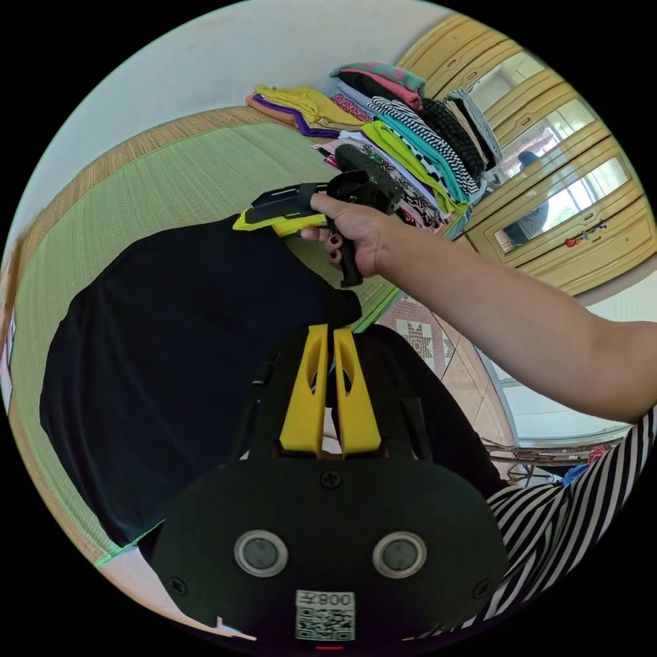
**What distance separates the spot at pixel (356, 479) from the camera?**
47 millimeters

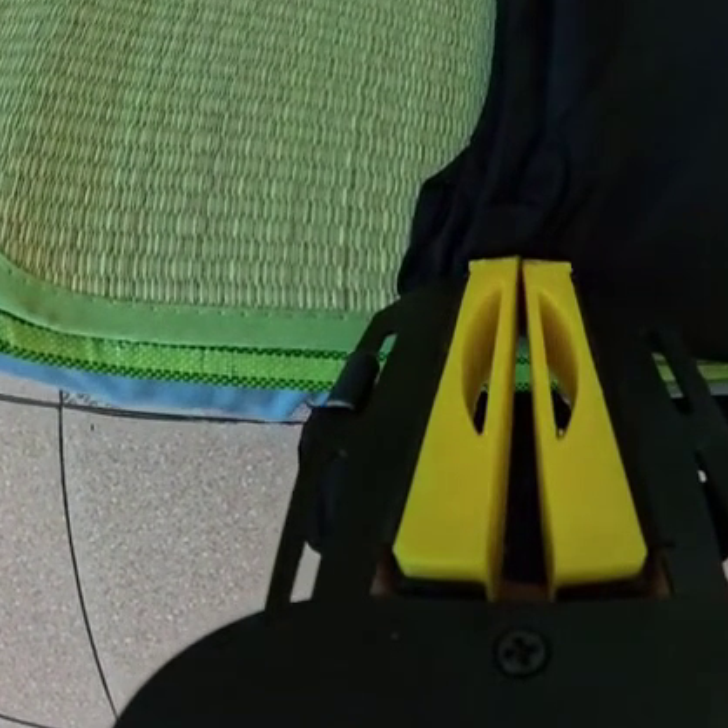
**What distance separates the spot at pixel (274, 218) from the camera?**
258 millimeters

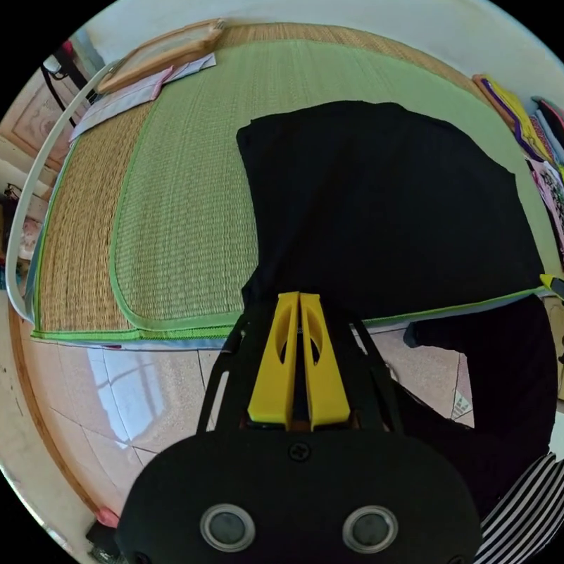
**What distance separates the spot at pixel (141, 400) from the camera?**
1074 millimeters

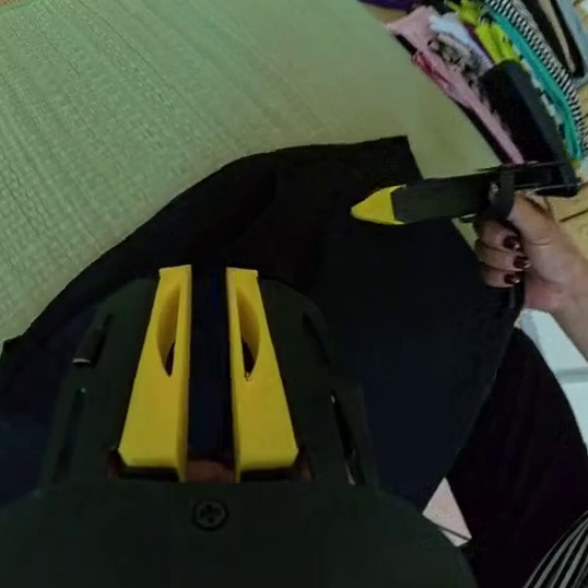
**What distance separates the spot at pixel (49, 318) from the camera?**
213 millimeters

